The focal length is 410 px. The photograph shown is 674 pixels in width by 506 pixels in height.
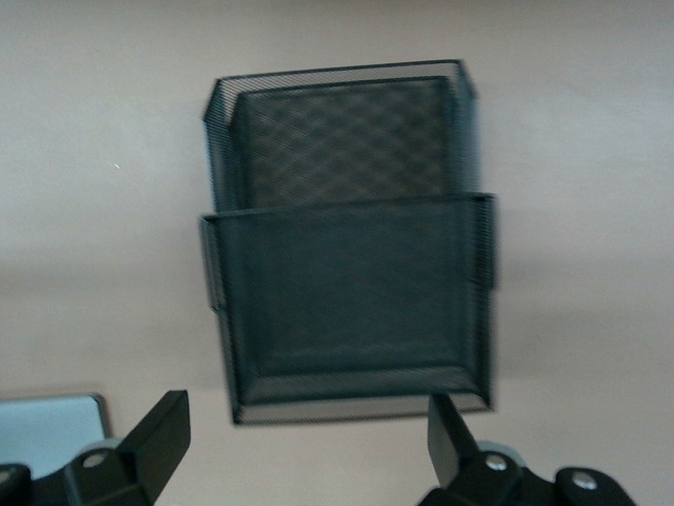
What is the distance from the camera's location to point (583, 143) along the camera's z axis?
479mm

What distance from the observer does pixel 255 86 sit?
1.520ft

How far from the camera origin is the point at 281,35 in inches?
18.44

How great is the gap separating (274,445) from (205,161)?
1.257 feet

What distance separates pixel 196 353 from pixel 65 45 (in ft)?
1.321

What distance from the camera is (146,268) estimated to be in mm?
516

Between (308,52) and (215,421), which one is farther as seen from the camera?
(215,421)

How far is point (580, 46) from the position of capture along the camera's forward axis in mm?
462

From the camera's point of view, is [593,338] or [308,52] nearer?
[308,52]

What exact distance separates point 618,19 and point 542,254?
27.7cm

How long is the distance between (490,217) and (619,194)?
25.2 centimetres

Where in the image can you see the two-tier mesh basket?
(348, 264)

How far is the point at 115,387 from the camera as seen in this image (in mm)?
543

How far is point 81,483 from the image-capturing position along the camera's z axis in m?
0.098

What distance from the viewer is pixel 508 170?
0.486 metres

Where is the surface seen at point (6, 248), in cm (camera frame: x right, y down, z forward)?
(-42.5, -0.8, 51.5)

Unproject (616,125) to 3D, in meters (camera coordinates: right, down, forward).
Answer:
(0.326, -0.151, 0.475)

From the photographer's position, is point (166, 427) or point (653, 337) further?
point (653, 337)
